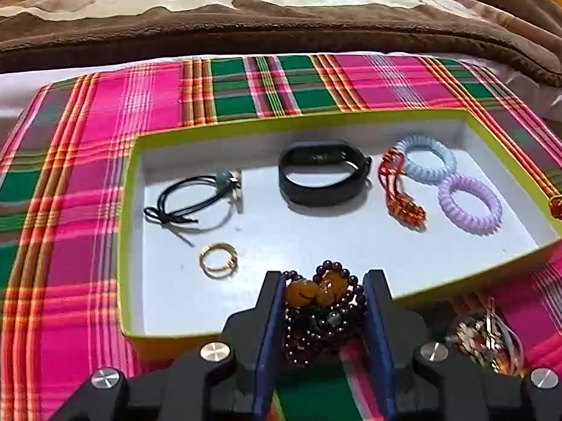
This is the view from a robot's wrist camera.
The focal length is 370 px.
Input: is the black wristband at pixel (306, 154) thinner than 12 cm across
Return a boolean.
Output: true
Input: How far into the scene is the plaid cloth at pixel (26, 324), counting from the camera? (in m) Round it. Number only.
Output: 0.15
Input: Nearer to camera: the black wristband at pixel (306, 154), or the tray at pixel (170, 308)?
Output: tray
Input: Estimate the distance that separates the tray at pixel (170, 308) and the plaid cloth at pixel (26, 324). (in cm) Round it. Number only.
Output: 9
